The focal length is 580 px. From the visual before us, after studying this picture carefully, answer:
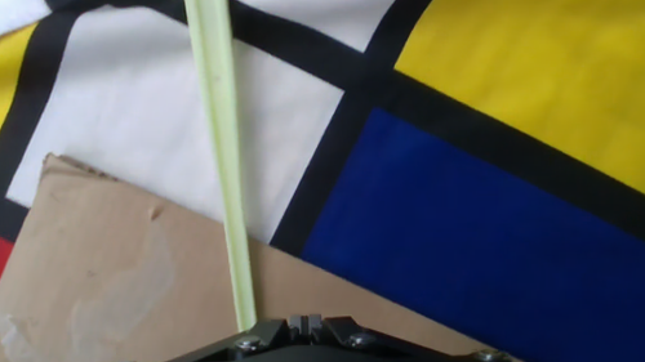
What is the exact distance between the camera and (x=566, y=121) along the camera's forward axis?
0.366 metres

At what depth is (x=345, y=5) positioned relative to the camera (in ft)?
1.155

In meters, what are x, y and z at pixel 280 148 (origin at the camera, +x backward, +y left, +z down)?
(-0.371, 0.027, -0.021)

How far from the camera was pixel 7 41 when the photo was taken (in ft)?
1.149

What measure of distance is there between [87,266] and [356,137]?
0.192 m

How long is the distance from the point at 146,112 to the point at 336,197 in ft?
0.434

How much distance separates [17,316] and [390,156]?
0.263 metres

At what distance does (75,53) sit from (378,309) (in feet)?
0.818

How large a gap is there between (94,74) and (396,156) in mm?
197

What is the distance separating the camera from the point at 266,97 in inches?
14.43

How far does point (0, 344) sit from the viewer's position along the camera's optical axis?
0.384 m

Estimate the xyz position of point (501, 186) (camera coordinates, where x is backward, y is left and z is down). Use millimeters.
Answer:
(-371, -113, 3)

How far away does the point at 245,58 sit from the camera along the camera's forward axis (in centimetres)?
36.3

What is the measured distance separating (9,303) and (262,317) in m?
0.164

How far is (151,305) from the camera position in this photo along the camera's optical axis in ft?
1.243

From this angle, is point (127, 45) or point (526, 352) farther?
point (526, 352)

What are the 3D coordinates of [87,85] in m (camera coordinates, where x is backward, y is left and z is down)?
(-0.365, 0.148, -0.060)

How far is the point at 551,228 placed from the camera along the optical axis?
1.225 ft

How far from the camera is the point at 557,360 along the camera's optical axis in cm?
38.3
